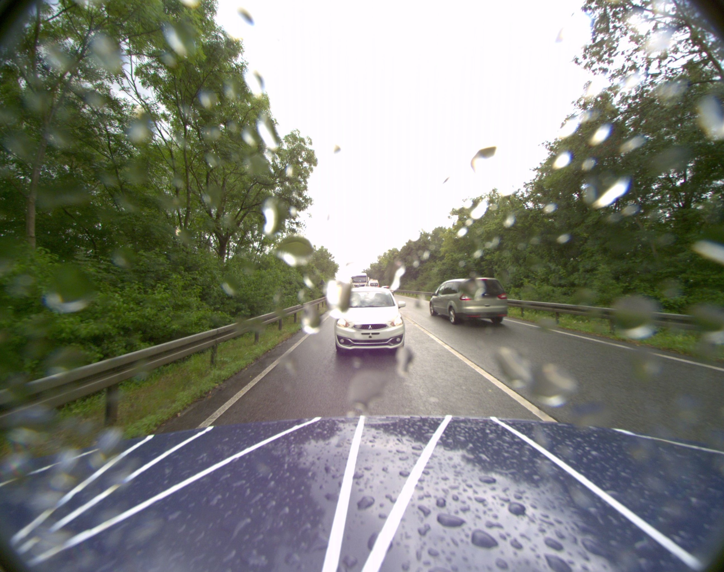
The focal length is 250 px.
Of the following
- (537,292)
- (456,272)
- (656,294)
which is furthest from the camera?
(456,272)

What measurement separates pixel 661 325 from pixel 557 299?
6.43 m

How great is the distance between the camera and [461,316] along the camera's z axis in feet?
28.5

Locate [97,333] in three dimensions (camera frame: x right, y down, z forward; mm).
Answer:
(-4271, 725, 4087)

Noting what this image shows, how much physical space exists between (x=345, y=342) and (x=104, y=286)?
5.61m

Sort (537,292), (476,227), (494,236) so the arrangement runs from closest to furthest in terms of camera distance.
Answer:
1. (537,292)
2. (494,236)
3. (476,227)

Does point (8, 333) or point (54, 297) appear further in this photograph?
point (54, 297)

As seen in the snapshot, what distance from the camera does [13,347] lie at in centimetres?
321

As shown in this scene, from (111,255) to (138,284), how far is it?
441 centimetres

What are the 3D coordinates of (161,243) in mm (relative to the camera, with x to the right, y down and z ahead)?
(-7448, -1650, 9387)

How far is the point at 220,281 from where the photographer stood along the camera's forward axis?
8870 mm

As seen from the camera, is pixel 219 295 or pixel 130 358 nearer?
pixel 130 358

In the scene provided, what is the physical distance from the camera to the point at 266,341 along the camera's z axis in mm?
7653

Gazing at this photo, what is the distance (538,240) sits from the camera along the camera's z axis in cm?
1694

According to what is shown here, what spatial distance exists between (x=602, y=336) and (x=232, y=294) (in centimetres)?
1110

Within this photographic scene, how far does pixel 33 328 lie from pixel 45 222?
7731 millimetres

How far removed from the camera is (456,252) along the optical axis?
27.4m

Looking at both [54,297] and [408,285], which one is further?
[408,285]

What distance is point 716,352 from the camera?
557cm

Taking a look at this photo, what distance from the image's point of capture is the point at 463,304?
8.35 metres

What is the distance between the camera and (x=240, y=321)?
8888 mm

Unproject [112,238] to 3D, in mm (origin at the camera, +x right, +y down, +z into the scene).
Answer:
(-8340, -1666, 8467)

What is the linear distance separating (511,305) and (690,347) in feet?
12.0
